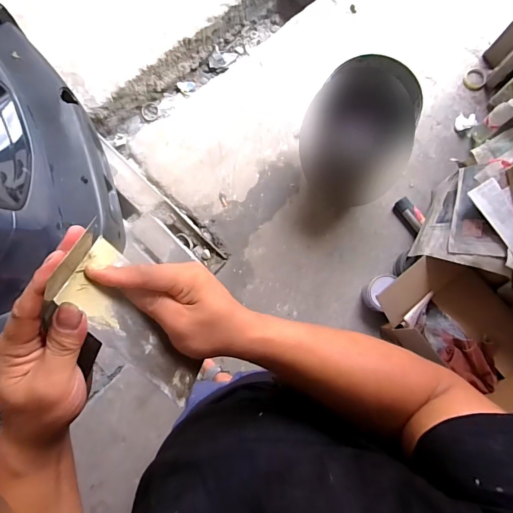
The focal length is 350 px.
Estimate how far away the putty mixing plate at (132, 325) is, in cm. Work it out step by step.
Edge pixels: (75, 269), (197, 375)
Real size ≈ 13.2 cm
Apparent size = √((197 - 75)² + (375 - 269)²) = 162 px
Distance from the camera = focal length × real size / apparent size = 350 × 13.2 / 162 = 28.5 cm
